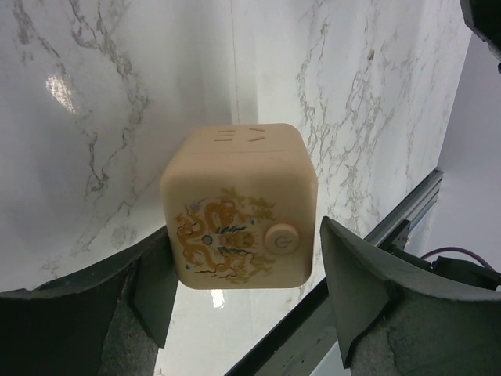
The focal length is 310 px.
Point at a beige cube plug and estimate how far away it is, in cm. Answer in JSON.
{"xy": [239, 186], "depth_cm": 10.5}
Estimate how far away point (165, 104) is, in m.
0.14
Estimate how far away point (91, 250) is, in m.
0.14
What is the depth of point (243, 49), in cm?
16.3
